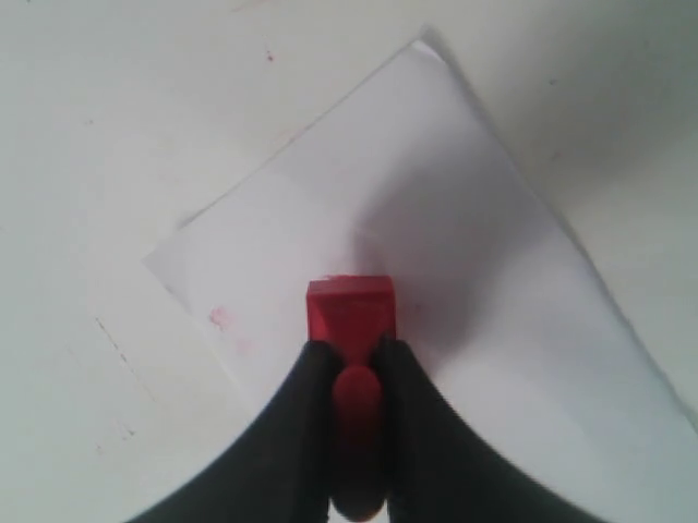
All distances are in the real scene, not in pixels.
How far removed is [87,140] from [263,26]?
0.240 ft

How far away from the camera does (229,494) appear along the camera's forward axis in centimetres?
6.4

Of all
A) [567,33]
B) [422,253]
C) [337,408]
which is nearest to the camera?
[337,408]

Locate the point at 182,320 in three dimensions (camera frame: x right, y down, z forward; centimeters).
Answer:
(-5.3, 2.7, 17.4)

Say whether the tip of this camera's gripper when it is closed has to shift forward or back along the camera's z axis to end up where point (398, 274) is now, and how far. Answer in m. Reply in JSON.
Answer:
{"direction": "forward", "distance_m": 0.023}

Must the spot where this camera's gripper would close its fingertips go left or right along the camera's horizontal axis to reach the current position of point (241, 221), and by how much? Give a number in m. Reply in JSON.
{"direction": "left", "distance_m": 0.033}

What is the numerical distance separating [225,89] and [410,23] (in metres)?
0.056

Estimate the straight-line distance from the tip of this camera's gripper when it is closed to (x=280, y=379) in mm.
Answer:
51

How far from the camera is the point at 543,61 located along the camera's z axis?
0.121 m

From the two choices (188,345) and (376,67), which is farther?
(188,345)

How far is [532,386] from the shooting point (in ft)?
0.442

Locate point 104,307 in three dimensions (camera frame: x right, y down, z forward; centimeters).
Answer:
(-8.4, 2.4, 18.6)

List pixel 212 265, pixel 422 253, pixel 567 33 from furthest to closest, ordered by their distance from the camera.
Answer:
1. pixel 212 265
2. pixel 422 253
3. pixel 567 33

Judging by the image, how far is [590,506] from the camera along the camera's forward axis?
0.135 m

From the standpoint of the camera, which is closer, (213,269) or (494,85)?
(494,85)

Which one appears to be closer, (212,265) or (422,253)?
(422,253)

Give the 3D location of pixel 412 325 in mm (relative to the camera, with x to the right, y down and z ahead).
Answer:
(18, 24, 144)

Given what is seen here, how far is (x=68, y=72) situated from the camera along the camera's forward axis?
6.83 inches

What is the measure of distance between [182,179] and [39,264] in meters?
0.072

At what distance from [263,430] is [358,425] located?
23 millimetres

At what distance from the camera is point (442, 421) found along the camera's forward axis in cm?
8.3

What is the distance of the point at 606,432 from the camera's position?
0.130 m

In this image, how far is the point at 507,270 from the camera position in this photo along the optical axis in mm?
132

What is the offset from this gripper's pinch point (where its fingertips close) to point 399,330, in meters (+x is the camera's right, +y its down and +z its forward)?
(0.013, -0.006, 0.026)

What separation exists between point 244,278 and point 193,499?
101 mm

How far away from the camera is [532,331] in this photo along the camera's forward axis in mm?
132

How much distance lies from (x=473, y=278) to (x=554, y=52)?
5.5 cm
